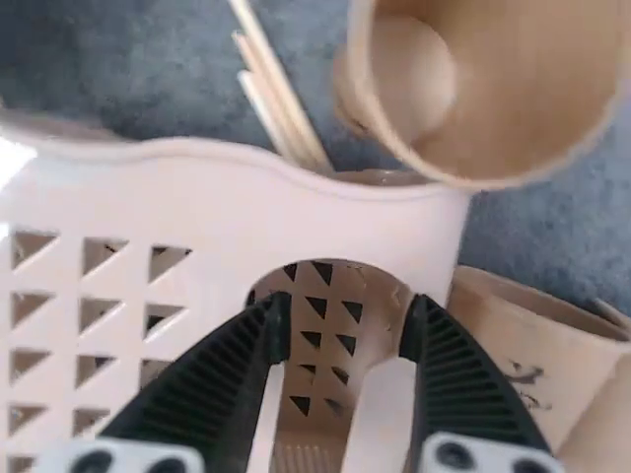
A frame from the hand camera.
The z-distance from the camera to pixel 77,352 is 13 centimetres.
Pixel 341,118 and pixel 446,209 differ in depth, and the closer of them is pixel 446,209.
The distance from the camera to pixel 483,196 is 21 centimetres.
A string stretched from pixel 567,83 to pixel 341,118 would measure 9 centimetres.
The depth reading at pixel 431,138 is 19 centimetres.
